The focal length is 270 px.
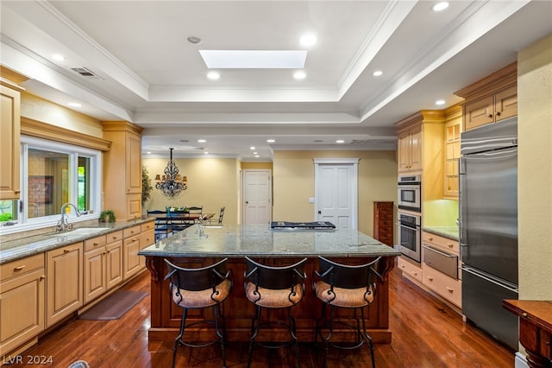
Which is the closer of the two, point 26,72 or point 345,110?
point 26,72

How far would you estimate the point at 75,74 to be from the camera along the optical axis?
2.89 metres

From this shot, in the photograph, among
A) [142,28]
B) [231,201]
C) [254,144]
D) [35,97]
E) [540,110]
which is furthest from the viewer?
[231,201]

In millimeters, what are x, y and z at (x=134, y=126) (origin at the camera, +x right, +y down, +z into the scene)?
(-2303, -937, 4445)

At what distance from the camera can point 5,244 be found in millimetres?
2604

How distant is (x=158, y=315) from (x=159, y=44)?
102 inches

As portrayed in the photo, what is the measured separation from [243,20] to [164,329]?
9.35 feet

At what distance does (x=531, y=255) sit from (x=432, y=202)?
1.73 meters

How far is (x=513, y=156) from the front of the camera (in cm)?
224

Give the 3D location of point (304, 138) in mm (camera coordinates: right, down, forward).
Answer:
(558, -874, 5254)

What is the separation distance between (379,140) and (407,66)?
2.97 metres

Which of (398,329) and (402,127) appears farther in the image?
(402,127)

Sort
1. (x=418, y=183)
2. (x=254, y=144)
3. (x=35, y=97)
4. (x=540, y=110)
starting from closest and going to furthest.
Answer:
(x=540, y=110)
(x=35, y=97)
(x=418, y=183)
(x=254, y=144)

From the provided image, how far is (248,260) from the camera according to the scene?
2137mm

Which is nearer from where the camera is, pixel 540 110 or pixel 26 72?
pixel 540 110

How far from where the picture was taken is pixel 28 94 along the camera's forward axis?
2914mm

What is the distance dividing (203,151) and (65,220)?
4778 mm

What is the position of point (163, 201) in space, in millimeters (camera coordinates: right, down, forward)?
(-3501, 550, 8469)

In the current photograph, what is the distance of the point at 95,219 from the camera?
4129 millimetres

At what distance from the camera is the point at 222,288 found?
2.26 meters

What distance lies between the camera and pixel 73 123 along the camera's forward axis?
361cm

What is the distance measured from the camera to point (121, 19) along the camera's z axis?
2.27 meters

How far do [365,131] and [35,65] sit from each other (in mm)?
4418
